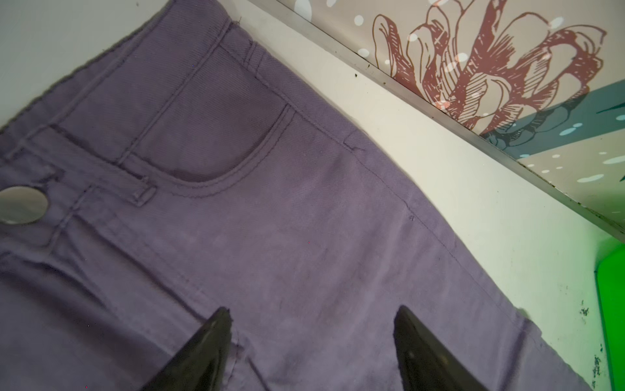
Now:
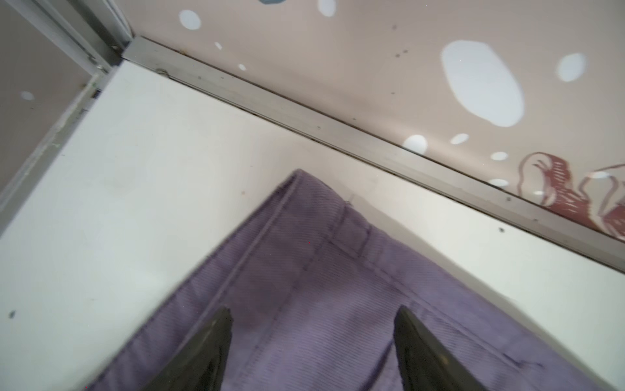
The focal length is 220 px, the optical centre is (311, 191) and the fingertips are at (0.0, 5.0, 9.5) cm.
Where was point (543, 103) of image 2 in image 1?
out of view
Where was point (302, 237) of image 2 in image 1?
[192, 32]
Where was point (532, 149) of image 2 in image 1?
[375, 10]
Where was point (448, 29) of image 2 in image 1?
out of view
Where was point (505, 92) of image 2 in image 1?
out of view
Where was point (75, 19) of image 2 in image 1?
out of view
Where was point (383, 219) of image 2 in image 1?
[270, 51]
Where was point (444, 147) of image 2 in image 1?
[323, 12]
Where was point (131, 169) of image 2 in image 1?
out of view
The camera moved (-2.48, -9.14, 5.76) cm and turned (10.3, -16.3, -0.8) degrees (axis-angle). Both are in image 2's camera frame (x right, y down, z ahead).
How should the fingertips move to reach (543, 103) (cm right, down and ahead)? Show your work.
Same point in image 1: out of view, so can't triangulate
Estimated depth ≈ 11.6 cm
Right of the camera ≈ 12.3 cm
Down from the camera ≈ -4.4 cm
Offset = (right, down, depth) - fingertips = (12.3, -4.4, 11.6) - (0.0, 5.0, 9.5) = (12.3, -9.4, 2.1) cm
Is that point where the fingertips would close? no
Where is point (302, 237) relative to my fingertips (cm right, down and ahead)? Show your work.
Same point in image 1: (192, 32)
Lens distortion: small, but non-square pixels can throw off triangulation
Estimated depth ≈ 12.5 cm
Right of the camera = (x - centre x) * depth / focal length = (302 - 311) * 12.5 / 220 = -0.5 cm
Down from the camera = (y - centre y) * depth / focal length = (237 - 191) * 12.5 / 220 = 2.6 cm
Offset = (right, down, depth) - fingertips = (-0.5, 2.6, 12.5) - (0.0, 5.0, 9.5) = (-0.5, -2.4, 3.0) cm
Is that point where the fingertips would close? no
